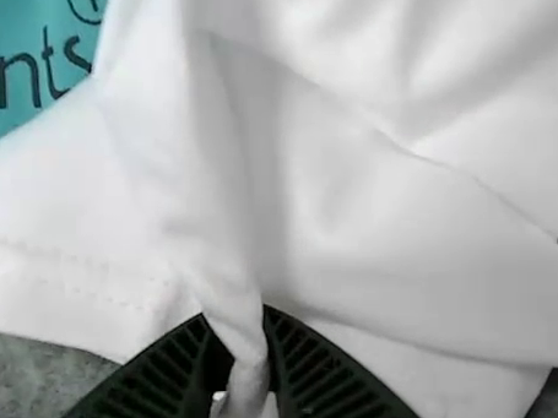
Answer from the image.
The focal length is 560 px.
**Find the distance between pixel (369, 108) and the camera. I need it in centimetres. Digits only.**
12.0

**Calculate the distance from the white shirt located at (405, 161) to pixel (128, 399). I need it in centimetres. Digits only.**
7.2

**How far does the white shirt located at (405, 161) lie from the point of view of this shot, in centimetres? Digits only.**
11.9

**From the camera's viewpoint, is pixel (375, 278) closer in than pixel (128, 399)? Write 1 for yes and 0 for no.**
0

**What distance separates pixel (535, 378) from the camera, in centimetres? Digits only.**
12.1

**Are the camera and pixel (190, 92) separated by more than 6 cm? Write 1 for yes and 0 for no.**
1

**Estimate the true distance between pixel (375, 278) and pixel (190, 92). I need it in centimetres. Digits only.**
5.5

